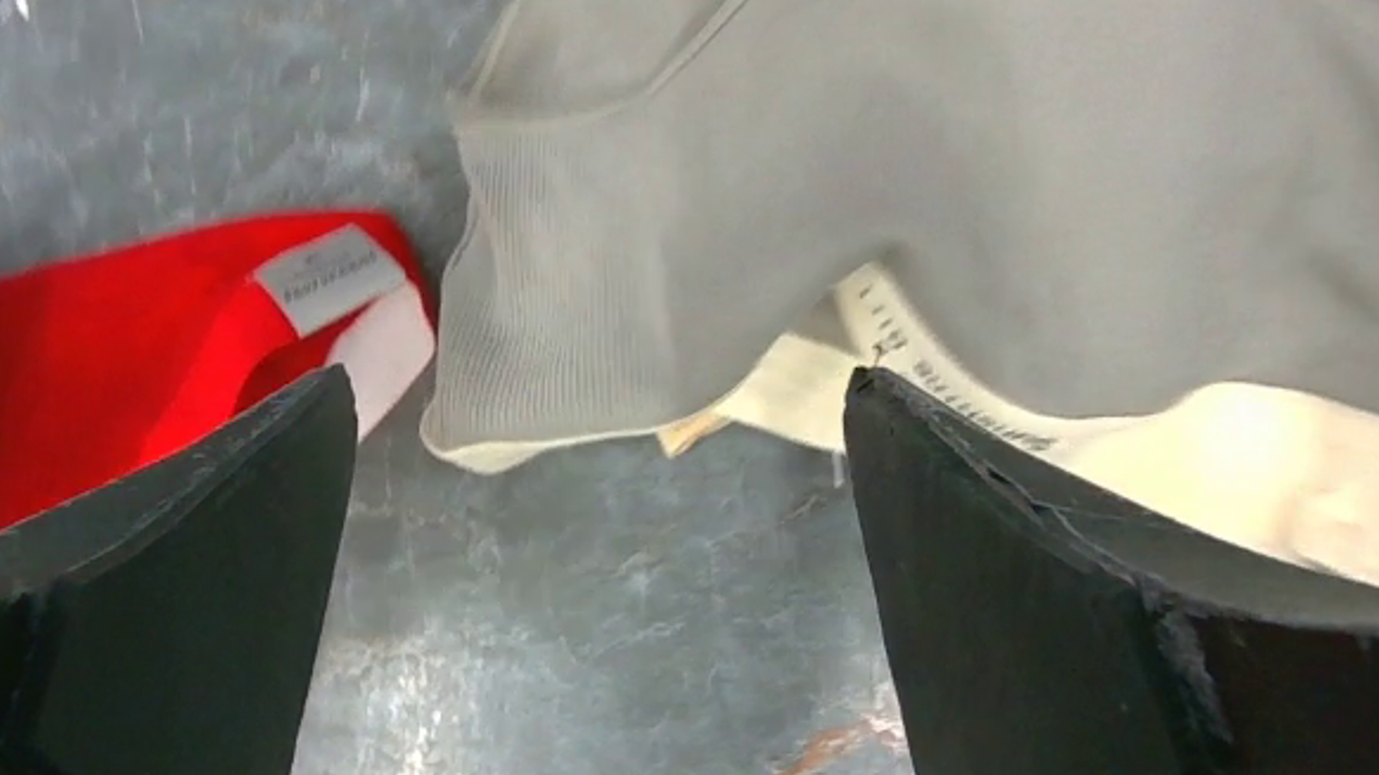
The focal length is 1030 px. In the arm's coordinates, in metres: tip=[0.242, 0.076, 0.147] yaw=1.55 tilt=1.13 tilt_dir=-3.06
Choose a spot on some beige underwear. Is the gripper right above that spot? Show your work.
Beige underwear: at (1031, 176)
Going straight down, the gripper lands at: (701, 446)
Gap right in the picture ≈ 0.077 m
Gap up in the picture ≈ 0.051 m
Picture right, in the arm's axes = (cos(yaw), sin(yaw)) = (cos(1.55), sin(1.55)) = (0.021, 1.000)
Picture up, in the arm's axes = (-sin(yaw), cos(yaw)) = (-1.000, 0.021)
Move = gap right × picture right + gap up × picture up = 0.077 × (0.021, 1.000) + 0.051 × (-1.000, 0.021) = (-0.049, 0.078) m
Target = tip + move = (0.242, 0.076) + (-0.049, 0.078) = (0.193, 0.154) m
Length of the move = √((-0.049)² + 0.078²) = 0.092 m
Lined up (within 0.02 m)? 0.092 ≥ 0.02, so no
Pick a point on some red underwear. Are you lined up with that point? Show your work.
Red underwear: at (84, 368)
Going straight down, the gripper lands at: (701, 446)
Gap right in the picture ≈ -0.185 m
Gap up in the picture ≈ 0.024 m
Picture right, in the arm's axes = (cos(yaw), sin(yaw)) = (cos(1.55), sin(1.55)) = (0.021, 1.000)
Picture up, in the arm's axes = (-sin(yaw), cos(yaw)) = (-1.000, 0.021)
Move = gap right × picture right + gap up × picture up = -0.185 × (0.021, 1.000) + 0.024 × (-1.000, 0.021) = (-0.028, -0.184) m
Target = tip + move = (0.242, 0.076) + (-0.028, -0.184) = (0.214, -0.108) m
Length of the move = √((-0.028)² + (-0.184)²) = 0.186 m
Lined up (within 0.02 m)? 0.186 ≥ 0.02, so no
